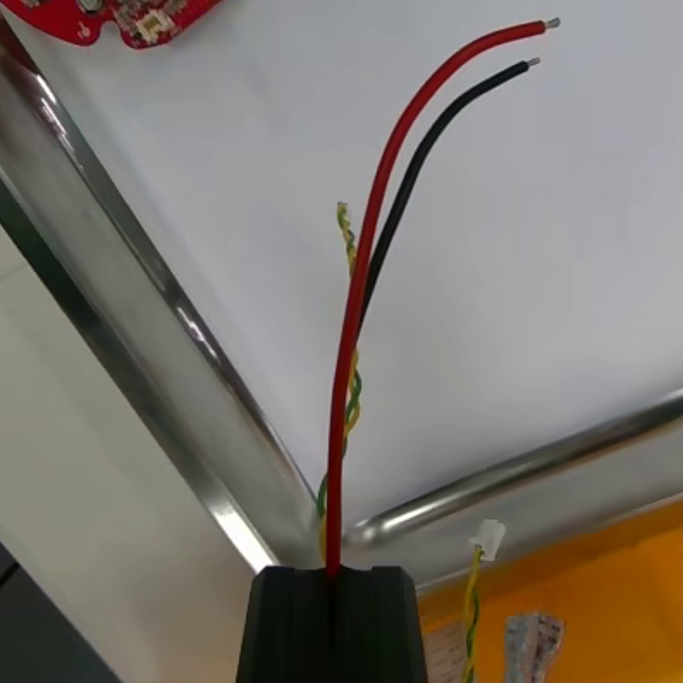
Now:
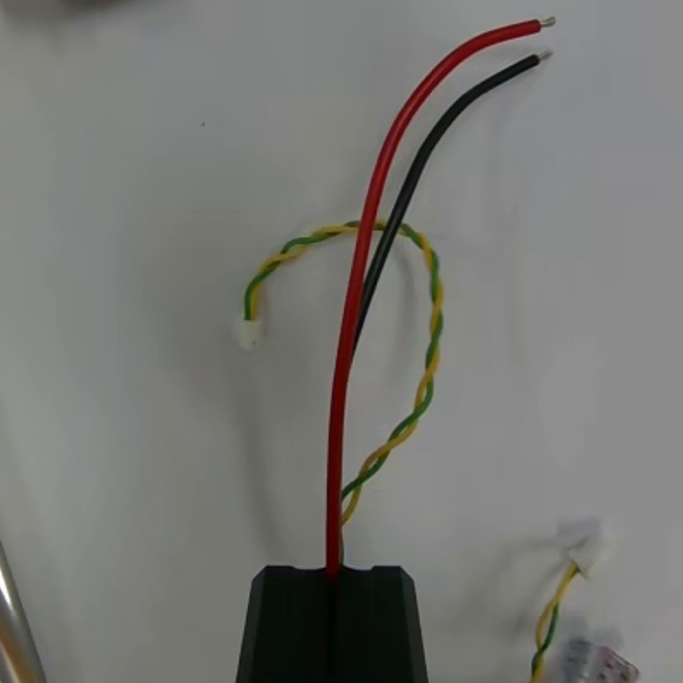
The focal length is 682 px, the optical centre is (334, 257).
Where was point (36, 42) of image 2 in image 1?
[165, 71]
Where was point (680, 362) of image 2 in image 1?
[584, 124]
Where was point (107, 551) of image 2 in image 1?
[290, 348]
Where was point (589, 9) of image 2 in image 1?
out of view
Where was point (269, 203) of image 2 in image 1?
[309, 114]
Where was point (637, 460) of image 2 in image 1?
[583, 195]
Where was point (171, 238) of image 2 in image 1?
[265, 152]
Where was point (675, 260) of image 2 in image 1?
[554, 64]
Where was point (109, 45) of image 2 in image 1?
[200, 59]
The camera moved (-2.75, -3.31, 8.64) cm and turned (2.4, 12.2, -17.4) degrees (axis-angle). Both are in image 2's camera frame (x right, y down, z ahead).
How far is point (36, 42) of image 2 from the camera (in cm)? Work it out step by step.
In image 1: (165, 71)
Lens distortion: small
Corrected for the turn = (165, 71) rotated by (-2.4, -12.2, 17.4) degrees = (71, 22)
Disparity in x = 71 - 36 = 35 px
Pixels from centre = 71 - 334 = -263 px
Depth = (focal length × move right - pixels from centre × move ahead) / disparity = (682 × (-2.75) - (-263) × 8.64) / 35 = (-1875.5 - (-2272.32)) / 35 = 396.82 / 35 = 11.3 cm
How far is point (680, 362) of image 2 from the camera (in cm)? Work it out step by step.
In image 1: (584, 124)
Lens distortion: small
Corrected for the turn = (584, 124) rotated by (-2.4, -12.2, 17.4) degrees = (452, 214)
Disparity in x = 452 - 680 = -228 px
Pixels from centre = 452 - 334 = 118 px
Depth = (focal length × move right - pixels from centre × move ahead) / disparity = (682 × (-2.75) - 118 × 8.64) / (-228) = (-1875.5 - 1019.52) / (-228) = -2895.02 / (-228) = 12.7 cm
